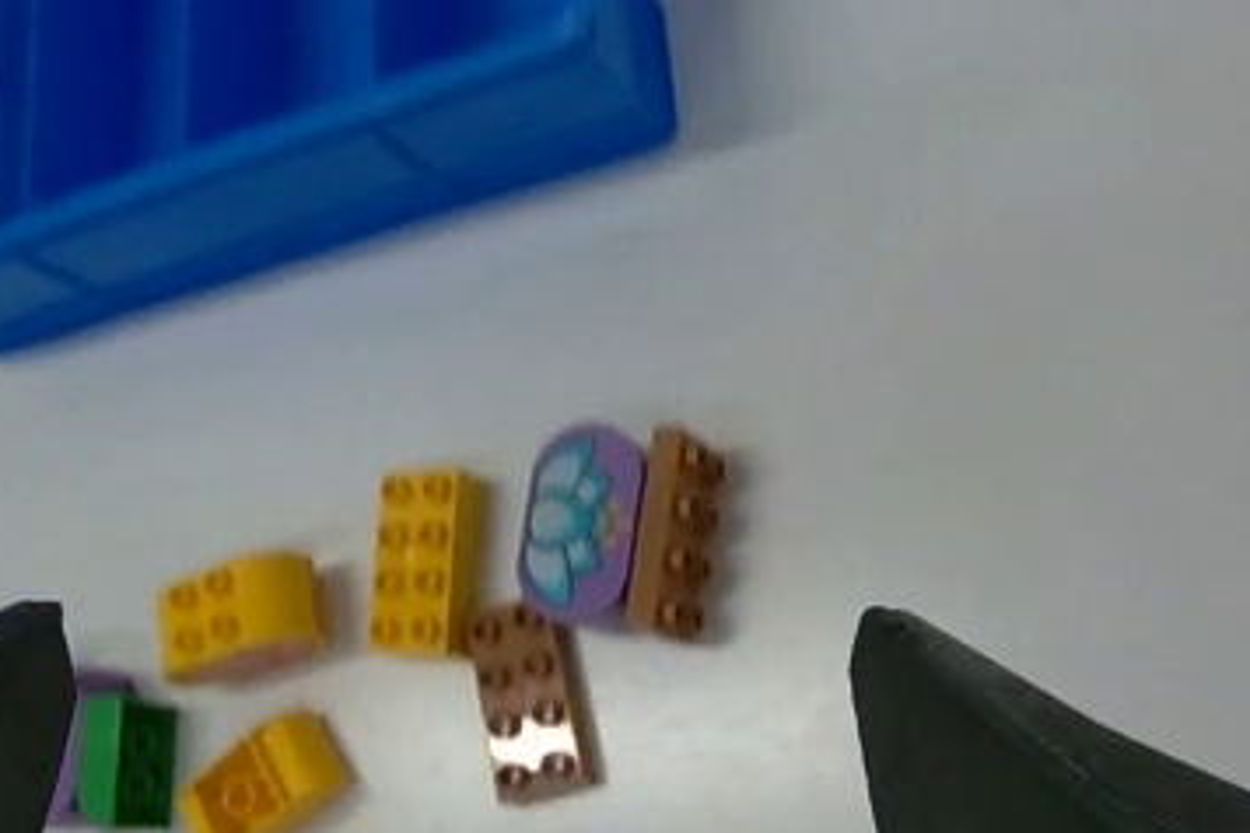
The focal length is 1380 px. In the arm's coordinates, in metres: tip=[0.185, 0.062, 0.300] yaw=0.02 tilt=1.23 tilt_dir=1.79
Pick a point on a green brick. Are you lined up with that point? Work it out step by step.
Green brick: pixel (124, 771)
Spot straight below the gripper: (987, 804)
Error right in the picture: about -0.297 m
Error up in the picture: about 0.018 m
Picture right, in the arm's axes = (cos(yaw), sin(yaw)) = (cos(0.02), sin(0.02)) = (1.000, 0.020)
Picture up, in the arm's axes = (-sin(yaw), cos(yaw)) = (-0.020, 1.000)
Move = error right * picture right + error up * picture up = -0.297 * (1.000, 0.020) + 0.018 * (-0.020, 1.000) = (-0.297, 0.012) m
Target = tip + move = (0.185, 0.062) + (-0.297, 0.012) = (-0.112, 0.074) m
Distance to move = sqrt((-0.297)^2 + 0.012^2) = 0.297 m
Lined up (within 0.02 m)? 0.297 >= 0.02, so no
